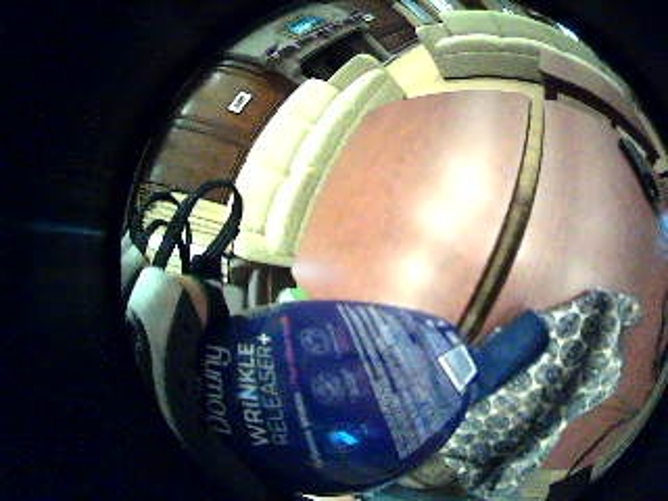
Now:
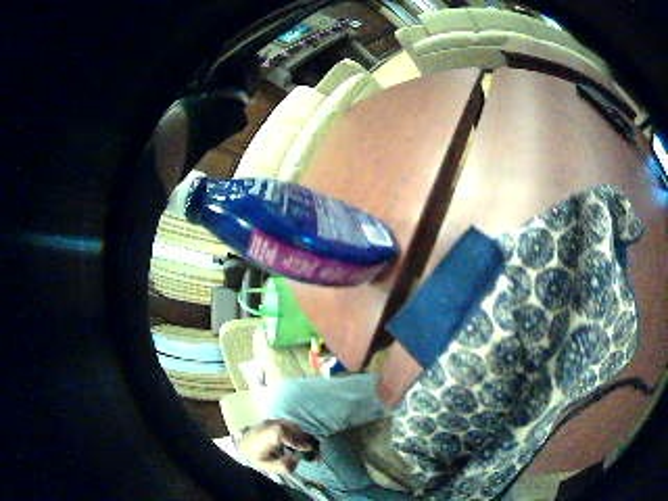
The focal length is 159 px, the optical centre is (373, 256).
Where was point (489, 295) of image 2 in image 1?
[534, 364]
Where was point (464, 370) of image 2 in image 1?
[508, 406]
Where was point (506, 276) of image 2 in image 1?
[546, 351]
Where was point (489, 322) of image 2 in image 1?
[529, 379]
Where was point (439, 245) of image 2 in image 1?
[497, 309]
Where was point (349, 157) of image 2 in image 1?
[386, 177]
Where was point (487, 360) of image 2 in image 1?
[523, 400]
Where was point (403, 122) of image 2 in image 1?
[454, 150]
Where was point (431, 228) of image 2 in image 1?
[484, 284]
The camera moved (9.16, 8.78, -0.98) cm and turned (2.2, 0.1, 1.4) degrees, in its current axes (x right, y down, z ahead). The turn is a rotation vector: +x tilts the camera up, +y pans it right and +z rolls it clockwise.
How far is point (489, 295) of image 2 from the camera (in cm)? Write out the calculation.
Match in image 1: (534, 364)
Lens distortion: too large to triangulate
Estimated depth ≈ 10.0 cm
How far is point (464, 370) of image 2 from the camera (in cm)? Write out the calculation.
Match in image 1: (508, 406)
Lens distortion: too large to triangulate
Estimated depth ≈ 9.2 cm
